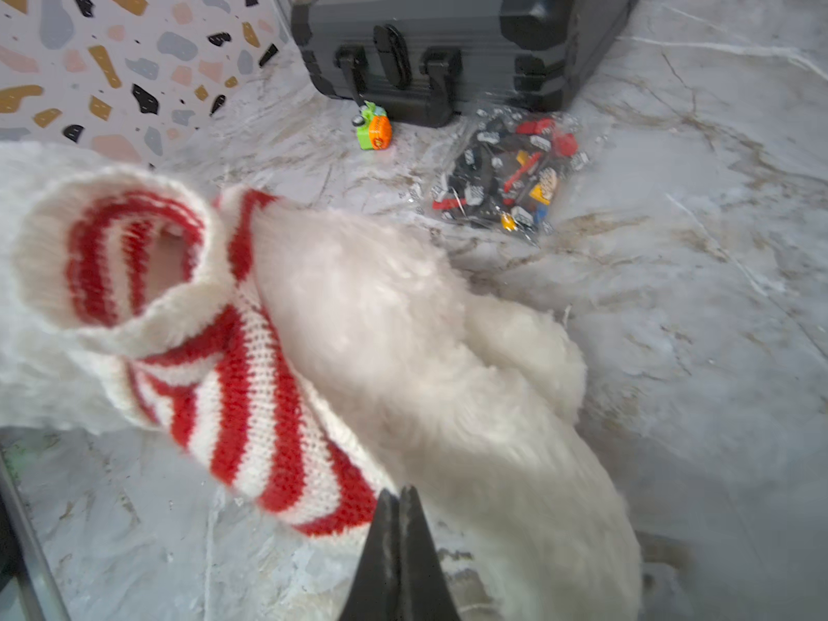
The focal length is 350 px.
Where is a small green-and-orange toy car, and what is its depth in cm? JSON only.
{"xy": [373, 128], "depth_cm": 36.3}
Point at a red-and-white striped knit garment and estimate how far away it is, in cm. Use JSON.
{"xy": [215, 389], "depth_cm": 10.0}
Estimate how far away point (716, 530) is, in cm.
15.4
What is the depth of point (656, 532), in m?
0.160
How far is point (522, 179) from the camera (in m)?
0.256
